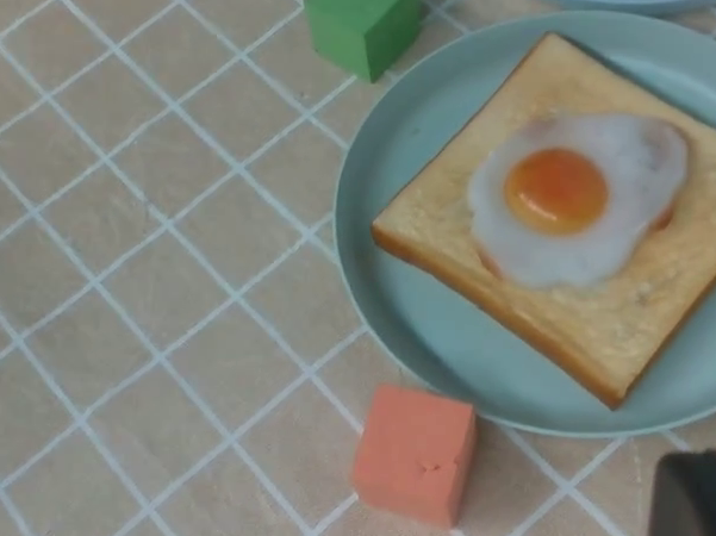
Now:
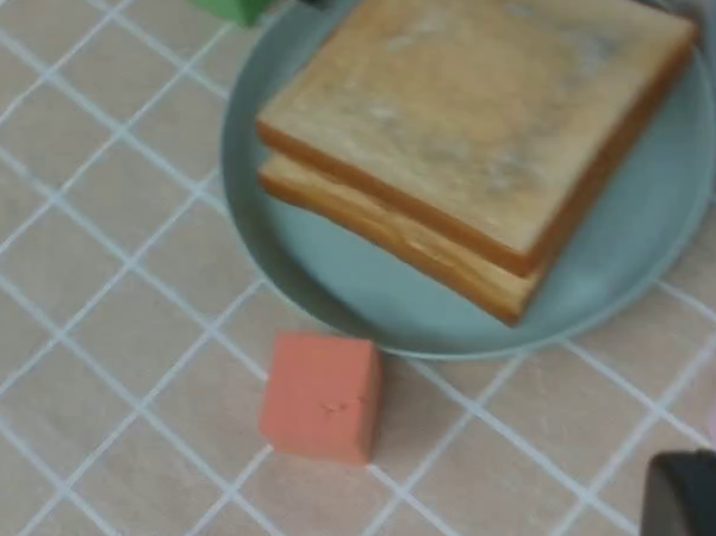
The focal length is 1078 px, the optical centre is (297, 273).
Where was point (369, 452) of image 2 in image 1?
[456, 516]
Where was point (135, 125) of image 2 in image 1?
[252, 164]
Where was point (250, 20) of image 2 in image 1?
[375, 76]
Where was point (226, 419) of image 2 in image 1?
[314, 464]
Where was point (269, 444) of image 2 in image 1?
[355, 494]
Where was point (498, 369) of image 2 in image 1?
[595, 451]
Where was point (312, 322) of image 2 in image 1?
[410, 378]
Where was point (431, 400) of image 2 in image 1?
[524, 473]
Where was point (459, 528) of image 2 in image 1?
out of view
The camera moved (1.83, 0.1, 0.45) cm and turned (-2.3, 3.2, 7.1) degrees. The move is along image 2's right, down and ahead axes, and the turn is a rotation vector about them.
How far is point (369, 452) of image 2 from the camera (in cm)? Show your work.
Same point in image 1: (456, 516)
Lens distortion: small
Corrected for the turn = (456, 516) rotated by (2.3, -3.2, -7.1) degrees = (420, 452)
Parallax in x = 420 - 369 = 51 px
Pixels from centre = 420 - 297 = 123 px
Depth = (focal length × move right - pixels from centre × move ahead) / parallax = (1078 × 1.83 - 123 × 0.45) / 51 = (1972.74 - 55.35) / 51 = 1917.39 / 51 = 37.6 cm
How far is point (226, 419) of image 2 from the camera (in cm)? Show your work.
Same point in image 1: (314, 464)
Lens distortion: small
Corrected for the turn = (314, 464) rotated by (2.3, -3.2, -7.1) degrees = (275, 420)
Parallax in x = 275 - 226 = 49 px
Pixels from centre = 275 - 297 = -22 px
Depth = (focal length × move right - pixels from centre × move ahead) / parallax = (1078 × 1.83 - (-22) × 0.45) / 49 = (1972.74 - (-9.9)) / 49 = 1982.64 / 49 = 40.5 cm
